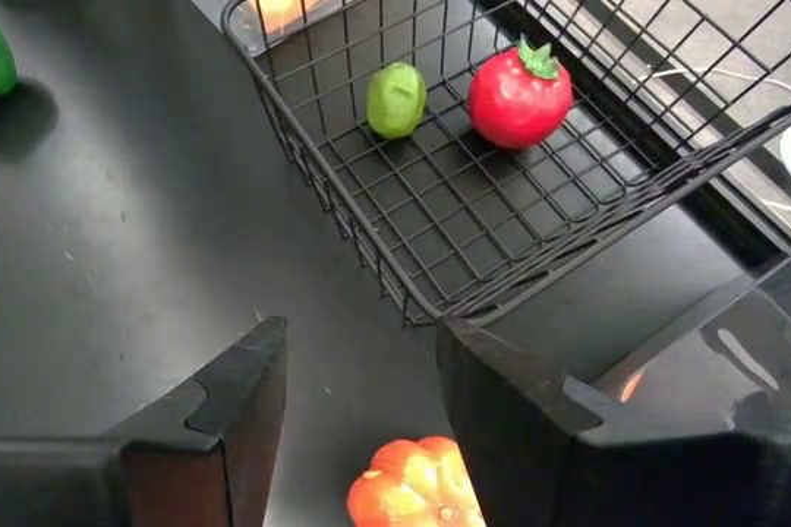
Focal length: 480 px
1. If this image is rotated 90 degrees counterclockwise, would the red tomato @ (x=522, y=85) end up below or above the gripper?
above
2. A curtain is raised over the photo from its bottom edge. Which of the red tomato @ (x=522, y=85) or the orange pumpkin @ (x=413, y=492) gets covered first?
the orange pumpkin
